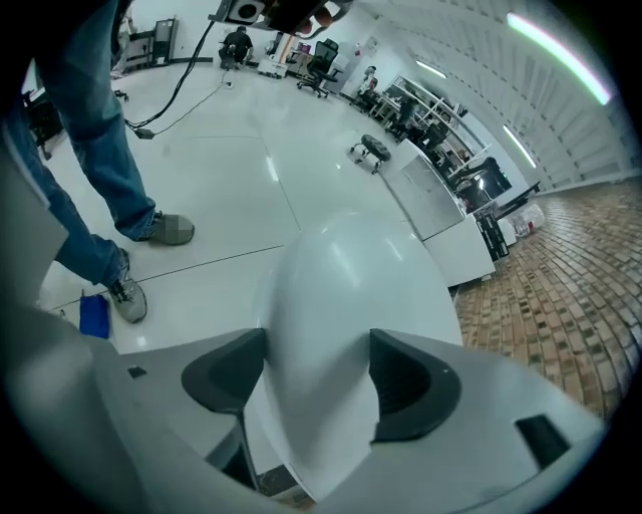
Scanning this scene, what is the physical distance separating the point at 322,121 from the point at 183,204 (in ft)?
5.90

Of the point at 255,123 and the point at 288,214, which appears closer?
the point at 288,214

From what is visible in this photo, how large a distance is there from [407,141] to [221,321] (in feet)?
6.05

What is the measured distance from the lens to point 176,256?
41.7 centimetres

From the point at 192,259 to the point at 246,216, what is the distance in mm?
277

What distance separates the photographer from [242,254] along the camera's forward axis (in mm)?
538

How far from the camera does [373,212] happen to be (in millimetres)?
1059

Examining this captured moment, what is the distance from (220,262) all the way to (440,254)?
161.8 cm

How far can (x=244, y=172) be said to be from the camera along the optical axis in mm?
689

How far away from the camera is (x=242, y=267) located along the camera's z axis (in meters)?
0.52

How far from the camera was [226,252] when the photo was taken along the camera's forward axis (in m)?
0.51

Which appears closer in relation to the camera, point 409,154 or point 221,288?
point 221,288

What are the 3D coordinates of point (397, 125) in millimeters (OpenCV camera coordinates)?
(2136, -3323, 2939)

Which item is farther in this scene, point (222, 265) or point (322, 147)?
point (322, 147)

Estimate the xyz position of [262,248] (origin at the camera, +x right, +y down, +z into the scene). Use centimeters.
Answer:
(-21.3, -2.1, 58.3)

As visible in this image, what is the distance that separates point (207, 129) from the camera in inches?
27.53

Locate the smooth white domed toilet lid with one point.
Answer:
(342,291)

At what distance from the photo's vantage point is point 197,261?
0.45m
